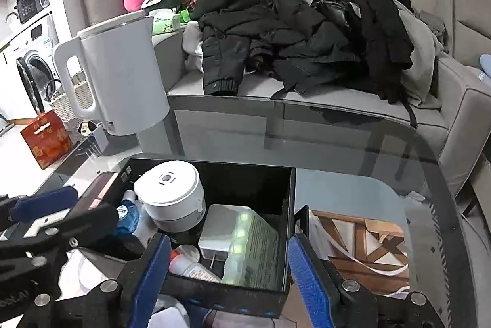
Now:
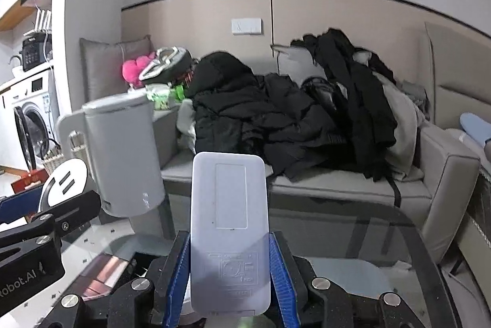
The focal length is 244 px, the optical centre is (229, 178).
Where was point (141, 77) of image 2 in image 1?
[144, 5]
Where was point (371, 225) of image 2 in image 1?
[385, 142]
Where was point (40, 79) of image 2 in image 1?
[39, 26]
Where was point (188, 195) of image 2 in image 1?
[195, 110]
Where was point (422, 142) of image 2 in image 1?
[440, 71]
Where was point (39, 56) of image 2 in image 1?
[36, 6]
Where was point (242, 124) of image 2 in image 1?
[251, 41]
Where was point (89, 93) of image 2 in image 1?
hidden
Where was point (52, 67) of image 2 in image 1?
[51, 12]
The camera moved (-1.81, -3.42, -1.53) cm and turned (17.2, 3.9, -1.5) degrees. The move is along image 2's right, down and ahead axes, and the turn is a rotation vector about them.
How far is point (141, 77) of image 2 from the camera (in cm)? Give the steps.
Same point in image 1: (144, 5)
Lens distortion: too large to triangulate
Depth ≈ 112.5 cm
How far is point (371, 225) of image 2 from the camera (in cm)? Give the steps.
Same point in image 1: (385, 142)
Lens distortion: too large to triangulate
Depth ≈ 40.0 cm
